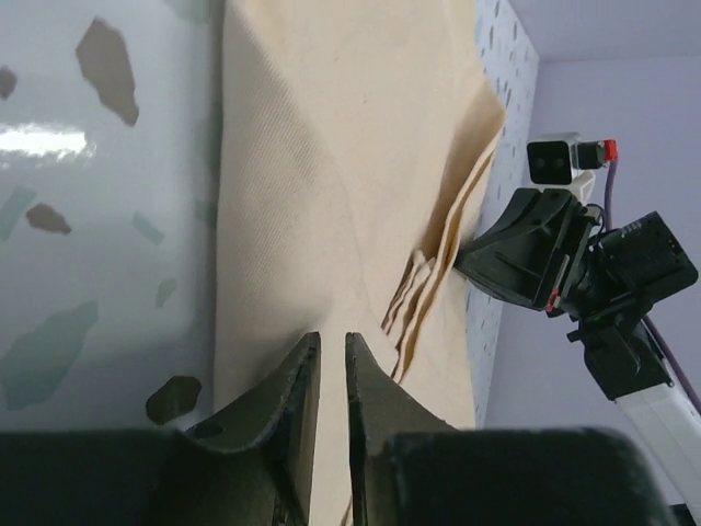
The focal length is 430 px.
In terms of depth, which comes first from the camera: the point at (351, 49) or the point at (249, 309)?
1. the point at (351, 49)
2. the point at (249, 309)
2
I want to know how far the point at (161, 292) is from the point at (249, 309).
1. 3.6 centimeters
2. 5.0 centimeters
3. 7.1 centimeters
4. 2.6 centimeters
4
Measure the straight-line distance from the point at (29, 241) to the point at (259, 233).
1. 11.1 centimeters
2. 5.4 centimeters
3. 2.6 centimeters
2
